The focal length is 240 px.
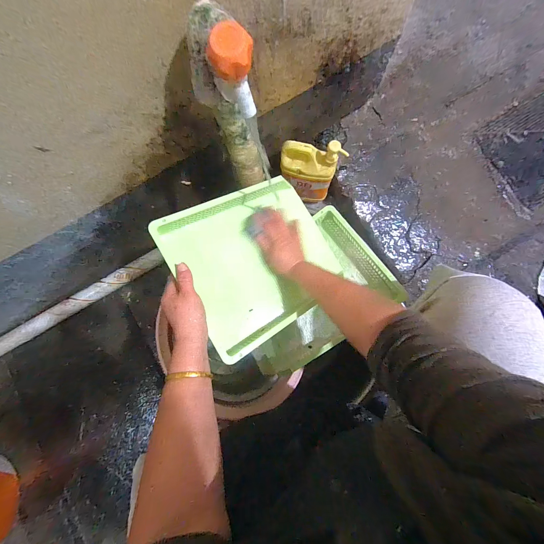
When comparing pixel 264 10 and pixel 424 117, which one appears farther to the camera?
pixel 424 117

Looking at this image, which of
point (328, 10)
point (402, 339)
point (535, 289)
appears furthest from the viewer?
point (535, 289)

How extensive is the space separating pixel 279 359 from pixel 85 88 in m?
0.577

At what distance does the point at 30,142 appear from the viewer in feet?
1.097

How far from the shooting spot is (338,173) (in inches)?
27.72

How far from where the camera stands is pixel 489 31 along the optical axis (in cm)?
73.7

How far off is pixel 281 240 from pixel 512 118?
85.4cm

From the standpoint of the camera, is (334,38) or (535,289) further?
(535,289)

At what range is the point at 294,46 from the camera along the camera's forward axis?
0.420 m

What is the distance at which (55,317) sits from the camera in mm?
732

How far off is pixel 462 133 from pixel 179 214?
0.844 m

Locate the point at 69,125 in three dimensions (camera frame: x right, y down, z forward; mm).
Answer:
(-284, -206, 341)

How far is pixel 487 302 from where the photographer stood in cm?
29.5

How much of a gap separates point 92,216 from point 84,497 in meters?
0.811

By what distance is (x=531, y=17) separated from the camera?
0.743m

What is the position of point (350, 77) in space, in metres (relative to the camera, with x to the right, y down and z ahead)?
(0.183, -0.451, 0.563)

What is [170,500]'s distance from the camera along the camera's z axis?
24.6 cm

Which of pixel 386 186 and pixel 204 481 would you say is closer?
pixel 204 481

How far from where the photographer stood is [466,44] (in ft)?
2.402

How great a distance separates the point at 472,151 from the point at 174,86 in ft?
2.741

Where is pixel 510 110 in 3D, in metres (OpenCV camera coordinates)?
(0.730, -0.494, 0.742)

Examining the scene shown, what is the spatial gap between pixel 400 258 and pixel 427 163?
0.950 feet

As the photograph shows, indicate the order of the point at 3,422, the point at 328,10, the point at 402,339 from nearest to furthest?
the point at 402,339 < the point at 328,10 < the point at 3,422
